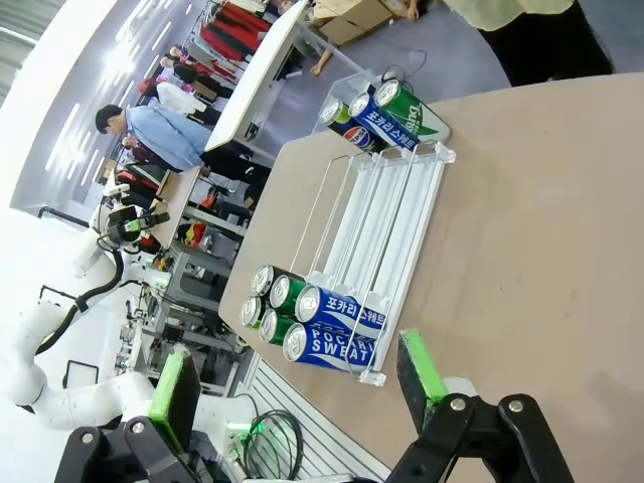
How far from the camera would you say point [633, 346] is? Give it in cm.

I'd say 25.9 cm.

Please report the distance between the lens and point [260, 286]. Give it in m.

I'd say 0.594 m.

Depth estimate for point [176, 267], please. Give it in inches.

About 92.5 in.

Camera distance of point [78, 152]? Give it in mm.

3810 mm.

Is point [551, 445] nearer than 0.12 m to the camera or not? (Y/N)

Y

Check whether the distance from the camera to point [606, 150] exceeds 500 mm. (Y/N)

N

